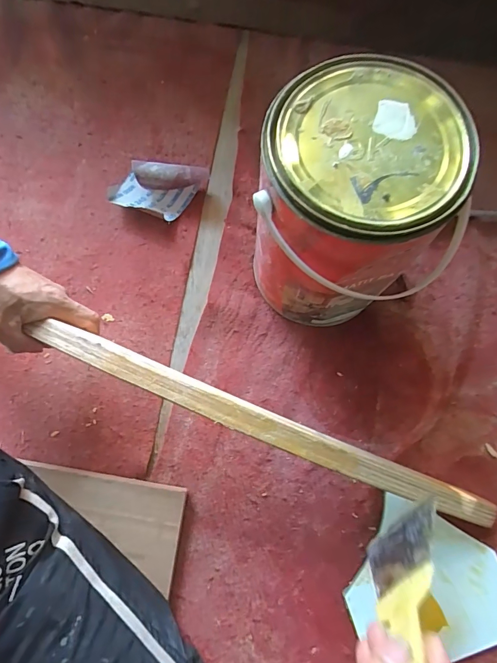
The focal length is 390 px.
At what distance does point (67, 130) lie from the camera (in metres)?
0.599

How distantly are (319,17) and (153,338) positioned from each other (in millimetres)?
572

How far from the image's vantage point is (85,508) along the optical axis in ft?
1.451

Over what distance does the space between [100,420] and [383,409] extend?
361 mm

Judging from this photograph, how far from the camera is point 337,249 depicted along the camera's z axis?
332mm

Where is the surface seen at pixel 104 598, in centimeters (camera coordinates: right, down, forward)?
(-13.1, 24.3, 35.4)

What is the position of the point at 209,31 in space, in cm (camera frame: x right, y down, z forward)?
(-6.7, -52.4, 67.9)

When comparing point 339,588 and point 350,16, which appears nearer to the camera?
point 339,588

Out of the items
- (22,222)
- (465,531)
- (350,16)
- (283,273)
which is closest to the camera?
(283,273)

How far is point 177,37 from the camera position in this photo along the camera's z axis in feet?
2.225

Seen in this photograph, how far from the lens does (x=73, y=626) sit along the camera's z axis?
329 mm

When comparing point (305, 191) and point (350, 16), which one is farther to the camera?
point (350, 16)

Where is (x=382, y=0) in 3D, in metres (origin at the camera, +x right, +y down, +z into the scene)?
(0.203, -0.500, 0.588)

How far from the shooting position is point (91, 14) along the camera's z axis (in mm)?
660

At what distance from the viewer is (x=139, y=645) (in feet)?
1.152

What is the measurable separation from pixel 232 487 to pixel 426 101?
445mm

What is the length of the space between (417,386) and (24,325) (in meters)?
0.467

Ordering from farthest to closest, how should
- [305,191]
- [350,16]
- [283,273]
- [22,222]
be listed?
[350,16], [22,222], [283,273], [305,191]

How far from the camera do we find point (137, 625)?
1.183 feet

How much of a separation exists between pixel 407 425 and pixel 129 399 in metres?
0.356

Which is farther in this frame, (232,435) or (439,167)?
(232,435)

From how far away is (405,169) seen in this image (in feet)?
1.031

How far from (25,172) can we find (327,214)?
0.501m
